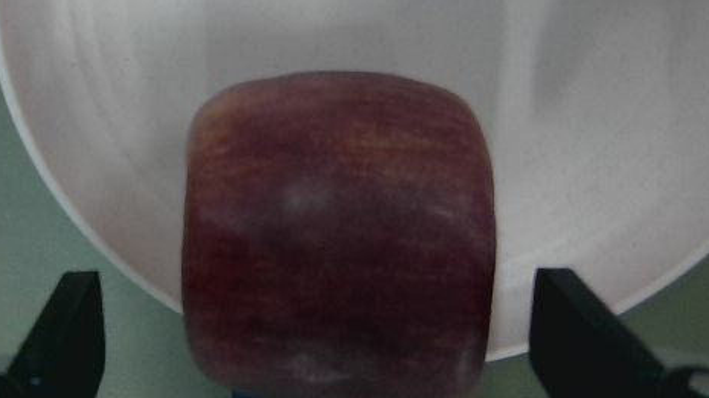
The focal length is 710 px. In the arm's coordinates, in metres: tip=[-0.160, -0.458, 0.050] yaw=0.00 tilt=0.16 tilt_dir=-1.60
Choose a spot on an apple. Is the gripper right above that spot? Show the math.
Apple: at (337, 258)
Going straight down, the gripper lands at: (315, 288)
Offset right in the image ≈ 0.003 m
Offset up in the image ≈ 0.023 m
Image right, in the arm's axes = (cos(yaw), sin(yaw)) = (cos(0.00), sin(0.00)) = (1.000, 0.000)
Image up, in the arm's axes = (-sin(yaw), cos(yaw)) = (0.000, 1.000)
Move = offset right · image right + offset up · image up = 0.003 · (1.000, 0.000) + 0.023 · (0.000, 1.000) = (0.003, 0.023) m
Goal = tip + move = (-0.160, -0.458) + (0.003, 0.023) = (-0.157, -0.435) m
Distance to move = √(0.003² + 0.023²) = 0.023 m
Lined up (within 0.02 m)? 0.023 ≥ 0.02, so no
